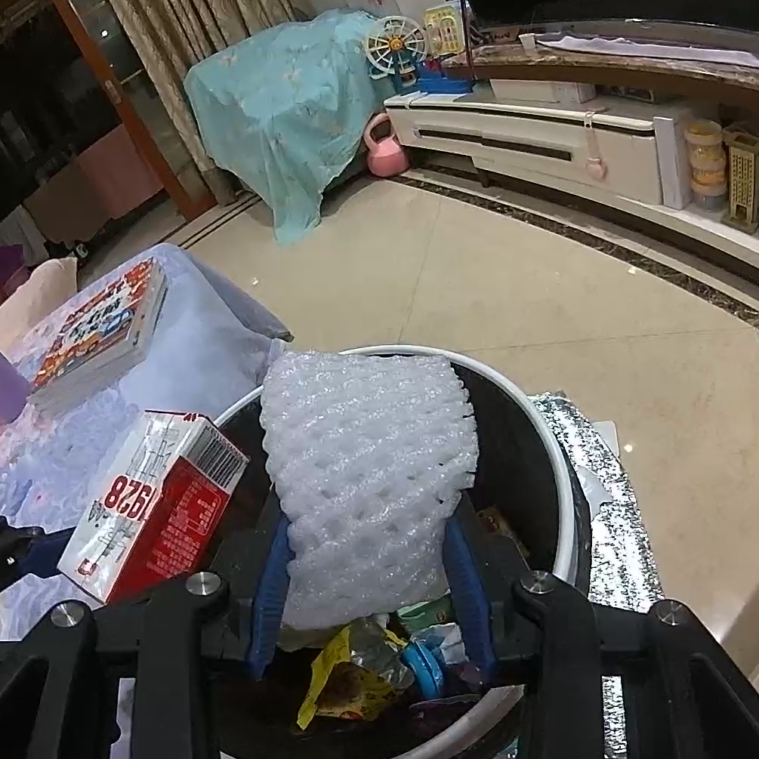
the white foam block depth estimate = 12cm
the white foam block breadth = 5cm
